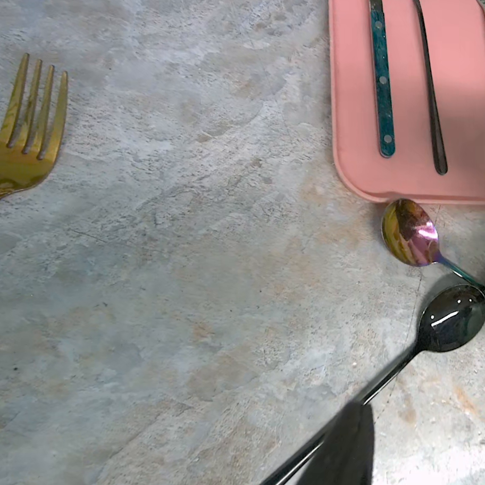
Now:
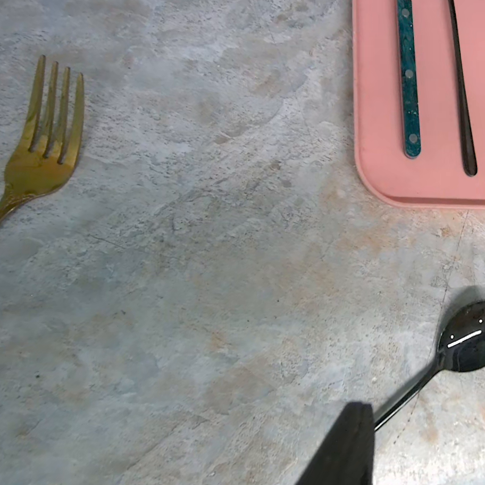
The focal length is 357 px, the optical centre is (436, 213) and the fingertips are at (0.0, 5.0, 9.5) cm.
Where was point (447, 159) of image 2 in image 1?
[420, 158]
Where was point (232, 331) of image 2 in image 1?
[215, 320]
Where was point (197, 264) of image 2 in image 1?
[179, 257]
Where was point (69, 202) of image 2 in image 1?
[48, 197]
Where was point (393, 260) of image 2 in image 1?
[371, 252]
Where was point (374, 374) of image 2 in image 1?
[354, 359]
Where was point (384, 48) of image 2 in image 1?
[359, 56]
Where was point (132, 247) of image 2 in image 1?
[113, 240]
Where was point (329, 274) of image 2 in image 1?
[309, 265]
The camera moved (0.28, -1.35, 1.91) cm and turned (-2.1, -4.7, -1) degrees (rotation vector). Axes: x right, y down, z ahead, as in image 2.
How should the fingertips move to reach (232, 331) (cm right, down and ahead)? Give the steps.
In image 1: (215, 320)
Lens distortion: small
With the camera's turn undone = (215, 320) rotated by (2.1, 4.7, 1) degrees = (254, 298)
Disparity in y = 298 − 331 = -33 px
Pixels from centre = 298 − 213 = 85 px
Depth = (focal length × move down − pixels from centre × move ahead) / disparity = (357 × (-1.35) − 85 × 1.91) / (-33) = (-481.95 − 162.35) / (-33) = -644.3 / (-33) = 19.5 cm
Right of the camera ≈ -11.1 cm
Down from the camera ≈ 6.0 cm
Offset = (right, down, depth) − fingertips = (-11.1, 6.0, 19.5) − (0.0, 5.0, 9.5) = (-11.1, 1.0, 10.0) cm
Between the fingers? no
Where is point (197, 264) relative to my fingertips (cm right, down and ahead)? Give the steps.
In image 1: (179, 257)
Lens distortion: small
With the camera's turn undone = (179, 257) rotated by (2.1, 4.7, 1) degrees = (221, 238)
Disparity in y = 238 − 264 = -26 px
Pixels from centre = 238 − 213 = 25 px
Depth = (focal length × move down − pixels from centre × move ahead) / disparity = (357 × (-1.35) − 25 × 1.91) / (-26) = (-481.95 − 47.75) / (-26) = -529.7 / (-26) = 20.4 cm
Right of the camera ≈ -13.7 cm
Down from the camera ≈ 2.7 cm
Offset = (right, down, depth) − fingertips = (-13.7, 2.7, 20.4) − (0.0, 5.0, 9.5) = (-13.7, -2.3, 10.9) cm
Between the fingers? no
